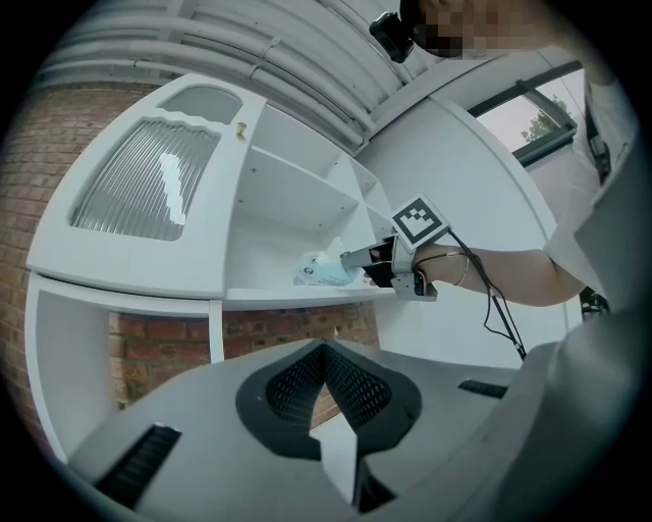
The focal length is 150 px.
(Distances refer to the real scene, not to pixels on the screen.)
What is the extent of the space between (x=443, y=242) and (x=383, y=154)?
3.054 ft

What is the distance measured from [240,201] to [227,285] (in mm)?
255

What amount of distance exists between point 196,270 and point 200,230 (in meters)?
0.051

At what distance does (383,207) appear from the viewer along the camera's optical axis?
75.9 cm

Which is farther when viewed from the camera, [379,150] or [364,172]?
[379,150]

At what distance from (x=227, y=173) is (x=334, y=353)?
28.2cm

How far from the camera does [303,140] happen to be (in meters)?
0.528

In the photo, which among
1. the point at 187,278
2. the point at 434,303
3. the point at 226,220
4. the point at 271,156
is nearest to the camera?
the point at 187,278

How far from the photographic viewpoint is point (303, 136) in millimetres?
512

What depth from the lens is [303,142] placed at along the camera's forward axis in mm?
536

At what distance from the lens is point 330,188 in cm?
43.2

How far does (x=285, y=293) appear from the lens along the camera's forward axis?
23.7 centimetres

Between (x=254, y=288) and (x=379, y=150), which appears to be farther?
(x=379, y=150)

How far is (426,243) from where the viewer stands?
7.32 inches

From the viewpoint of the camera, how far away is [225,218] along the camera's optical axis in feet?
0.603

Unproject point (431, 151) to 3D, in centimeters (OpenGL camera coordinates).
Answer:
(77.8, 81.5, -86.1)

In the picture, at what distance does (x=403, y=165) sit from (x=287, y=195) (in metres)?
1.091

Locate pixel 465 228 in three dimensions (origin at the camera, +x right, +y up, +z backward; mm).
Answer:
(821, 193, -719)

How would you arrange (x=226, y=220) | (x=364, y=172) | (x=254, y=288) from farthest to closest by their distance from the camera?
(x=364, y=172) > (x=254, y=288) > (x=226, y=220)

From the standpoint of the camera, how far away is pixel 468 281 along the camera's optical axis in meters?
0.184

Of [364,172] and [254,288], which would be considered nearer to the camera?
[254,288]

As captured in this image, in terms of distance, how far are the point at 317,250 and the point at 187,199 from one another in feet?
1.664

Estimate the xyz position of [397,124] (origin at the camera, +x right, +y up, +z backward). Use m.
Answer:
(0.657, 1.256, -1.059)
